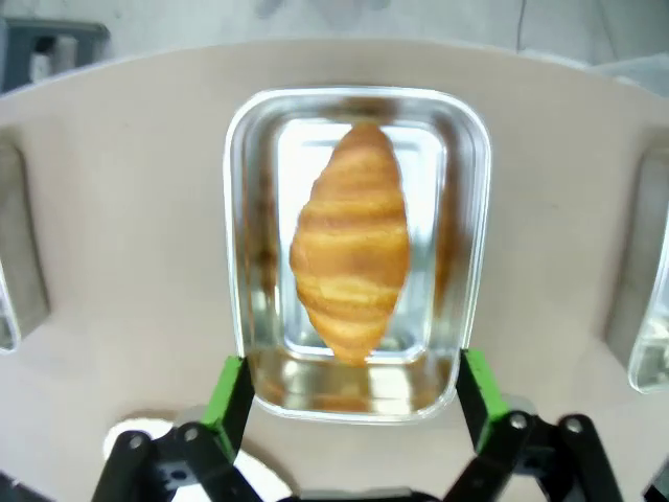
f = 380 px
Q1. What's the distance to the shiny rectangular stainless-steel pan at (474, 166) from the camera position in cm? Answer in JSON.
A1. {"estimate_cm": 17.6}

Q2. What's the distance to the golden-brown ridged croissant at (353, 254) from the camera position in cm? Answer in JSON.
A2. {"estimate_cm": 19.1}

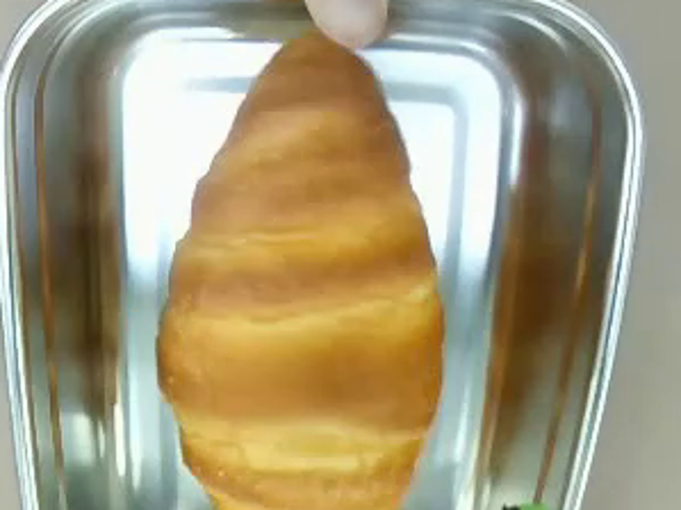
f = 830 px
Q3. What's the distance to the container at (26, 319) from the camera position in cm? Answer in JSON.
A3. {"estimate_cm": 16.1}

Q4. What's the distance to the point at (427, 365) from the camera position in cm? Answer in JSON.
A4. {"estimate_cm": 18.6}

